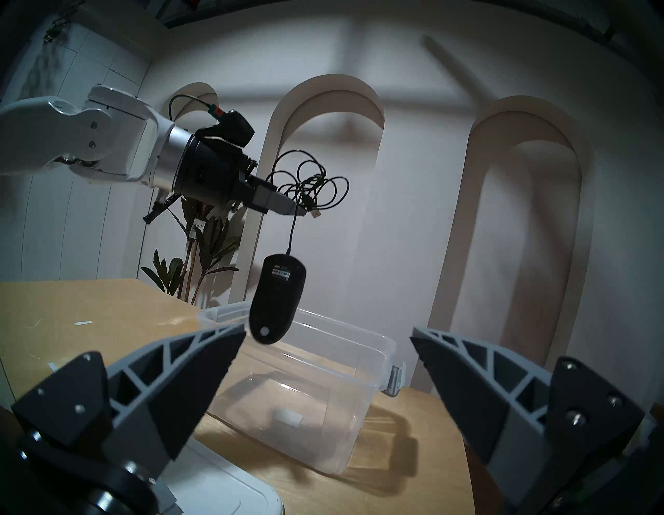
**Question:** Estimate how far from the lens point <246, 494> is.
**Answer:** 0.23 m.

**Question:** What's the distance from my viewpoint to point <324, 418>?
**Answer:** 0.29 m.

**Question:** Of point <374, 203> and point <228, 264>, which one is farther from the camera?
**Answer:** Point <228, 264>.

**Question:** What's the distance from my viewpoint to point <348, 77>?
**Answer:** 1.58 m.

**Question:** Point <357, 167>: more than 1.3 m from the lens or not?
**Answer:** Yes.

**Question:** Is point <272, 12> less than 0.9 m out from the lens?
**Answer:** No.

**Question:** Based on this photo, what's the distance between point <228, 264> and point <374, 203>?
**Answer:** 1.07 m.

